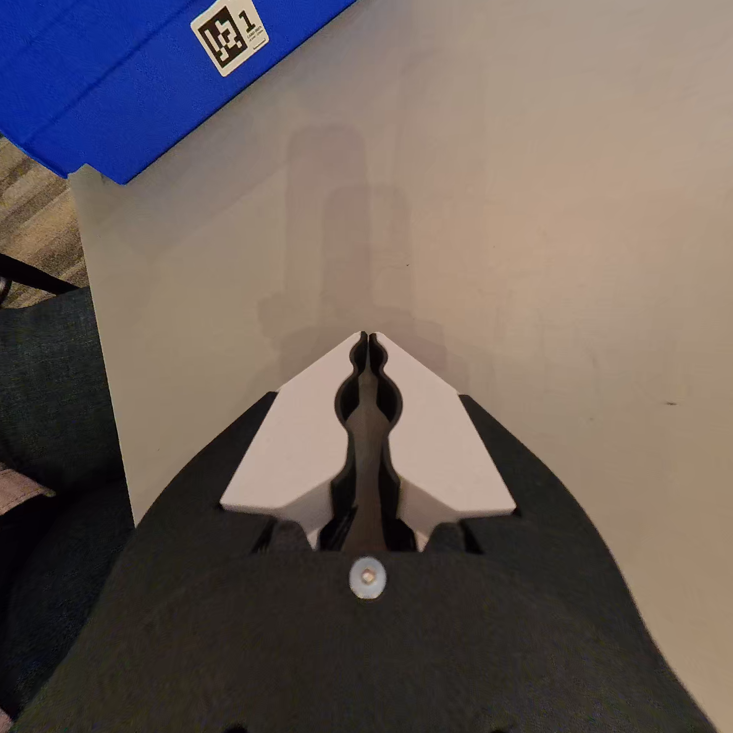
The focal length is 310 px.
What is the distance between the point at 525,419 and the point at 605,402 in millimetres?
30

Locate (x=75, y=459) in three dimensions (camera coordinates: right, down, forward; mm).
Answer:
(-232, 74, 245)

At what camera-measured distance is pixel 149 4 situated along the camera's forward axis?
17.5 cm

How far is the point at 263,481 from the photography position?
0.225 feet

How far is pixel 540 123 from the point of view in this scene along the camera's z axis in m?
0.157

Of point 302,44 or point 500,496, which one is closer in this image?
point 500,496

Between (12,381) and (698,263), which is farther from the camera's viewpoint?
(12,381)

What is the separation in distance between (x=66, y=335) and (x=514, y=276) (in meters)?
0.336

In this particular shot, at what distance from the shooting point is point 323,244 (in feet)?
0.581

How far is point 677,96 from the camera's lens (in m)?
0.140

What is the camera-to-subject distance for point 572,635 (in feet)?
0.144

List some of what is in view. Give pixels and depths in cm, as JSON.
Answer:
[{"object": "counter", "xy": [555, 198], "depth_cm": 14.6}]

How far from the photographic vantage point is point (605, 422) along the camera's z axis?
12.0 centimetres

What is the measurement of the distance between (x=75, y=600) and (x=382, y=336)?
272 mm

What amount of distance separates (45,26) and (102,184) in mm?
108

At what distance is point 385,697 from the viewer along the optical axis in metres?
0.039

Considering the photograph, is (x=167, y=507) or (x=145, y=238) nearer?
(x=167, y=507)

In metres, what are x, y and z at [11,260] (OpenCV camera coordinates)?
(-0.550, -0.164, 0.476)
